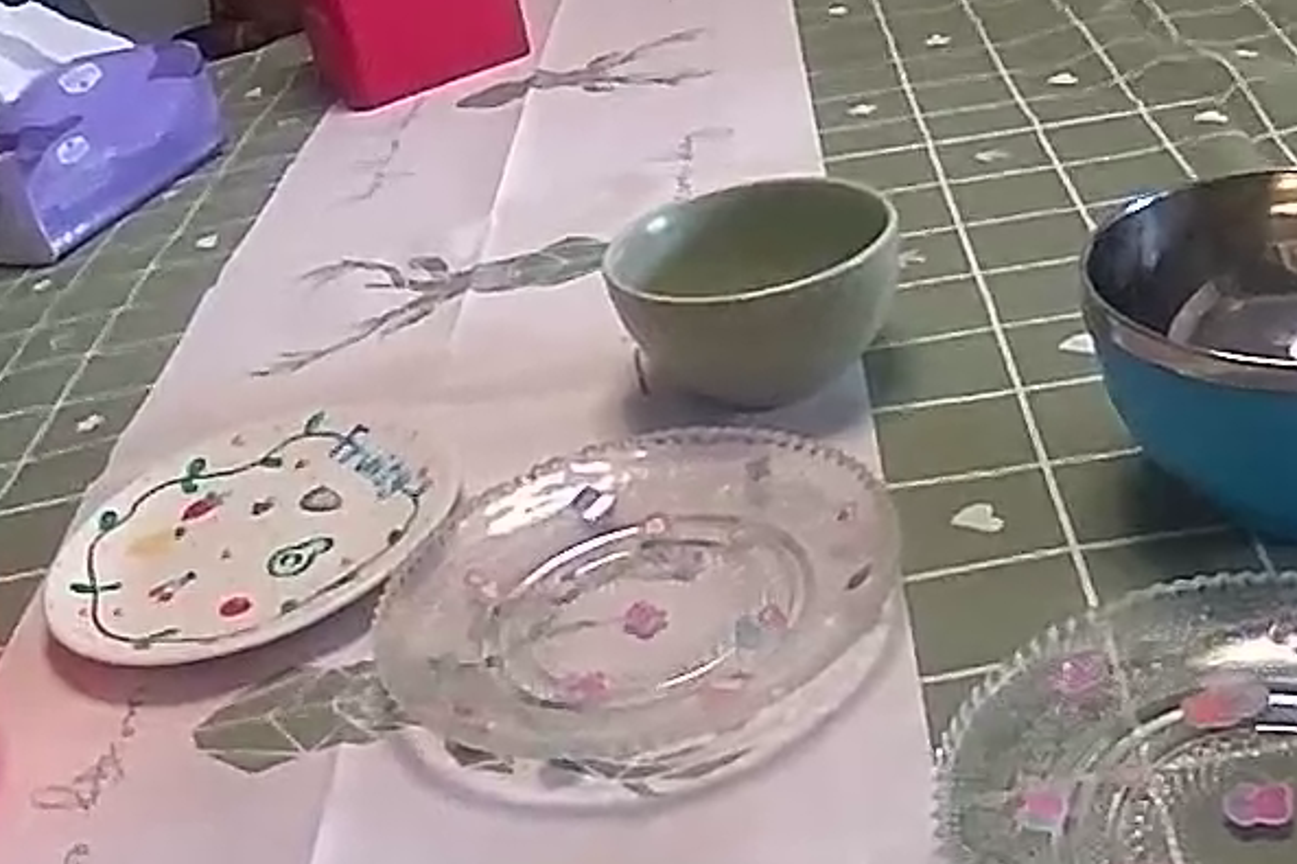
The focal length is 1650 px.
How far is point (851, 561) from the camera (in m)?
0.466
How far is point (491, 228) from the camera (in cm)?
74.0
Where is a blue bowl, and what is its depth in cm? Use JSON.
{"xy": [1278, 289], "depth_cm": 46.8}
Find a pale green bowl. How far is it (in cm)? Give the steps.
Location: (731, 320)
Edge pixels: (632, 336), (898, 248)
Size in pixels = √((898 − 632)² + (336 − 248)²) = 280 px
Actual size ≈ 9.0 cm
Distance = focal length × actual size ÷ size in pixels = 1650 × 9.0 ÷ 280 = 53.0 cm
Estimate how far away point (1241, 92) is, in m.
0.721
